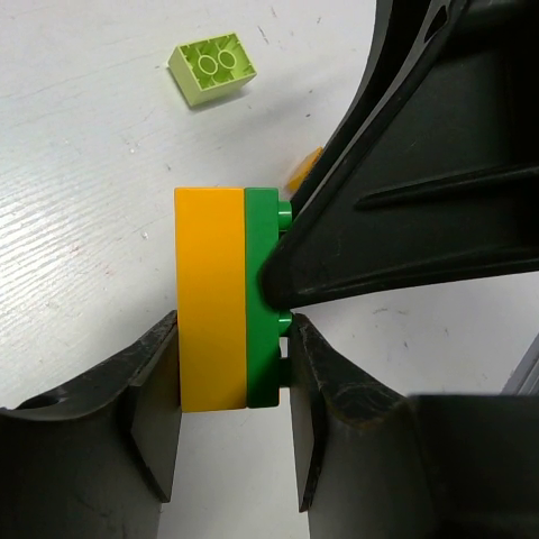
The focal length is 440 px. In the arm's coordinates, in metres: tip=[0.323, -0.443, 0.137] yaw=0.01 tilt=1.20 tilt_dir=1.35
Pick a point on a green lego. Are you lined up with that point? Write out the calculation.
Green lego: at (209, 67)
Where the gripper would land, going straight down: (238, 323)
Error right in the image ≈ 0.027 m (measured parallel to the ground, though from here the point appears left of the landing spot)
Error up in the image ≈ 0.181 m
Image right, in the arm's axes = (cos(yaw), sin(yaw)) = (cos(0.01), sin(0.01)) = (1.000, 0.010)
Image up, in the arm's axes = (-sin(yaw), cos(yaw)) = (-0.010, 1.000)
Move = error right · image right + error up · image up = 0.027 · (1.000, 0.010) + 0.181 · (-0.010, 1.000) = (0.025, 0.181) m
Goal = tip + move = (0.323, -0.443) + (0.025, 0.181) = (0.348, -0.262) m
Length of the move = √(0.025² + 0.181²) = 0.183 m
Lined up (within 0.02 m)? 0.183 ≥ 0.02, so no
